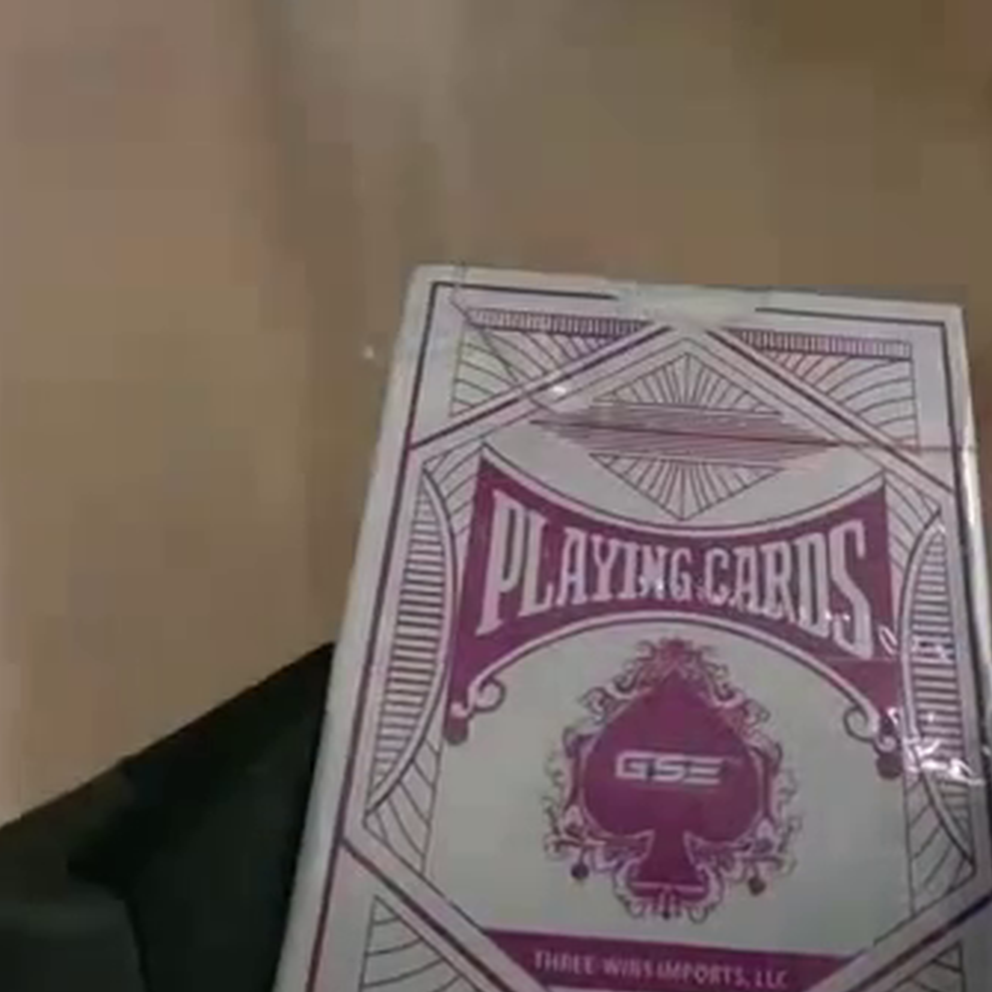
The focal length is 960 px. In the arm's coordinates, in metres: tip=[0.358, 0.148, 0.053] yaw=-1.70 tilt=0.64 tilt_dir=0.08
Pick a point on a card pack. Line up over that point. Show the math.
Card pack: pixel (661, 753)
Going straight down, the gripper lands at: (678, 699)
Error right in the picture ≈ 0.000 m
Error up in the picture ≈ -0.007 m
Picture right, in the arm's axes = (cos(yaw), sin(yaw)) = (cos(-1.70), sin(-1.70)) = (-0.129, -0.992)
Picture up, in the arm's axes = (-sin(yaw), cos(yaw)) = (0.992, -0.129)
Move = error right × picture right + error up × picture up = 0.000 × (-0.129, -0.992) + (-0.007) × (0.992, -0.129) = (-0.007, 0.001) m
New position = tip + move = (0.358, 0.148) + (-0.007, 0.001) = (0.351, 0.149) m
Length of the move = √((-0.007)² + 0.001²) = 0.007 m
Lined up before the move (within 0.02 m)? 0.007 < 0.02, so yes
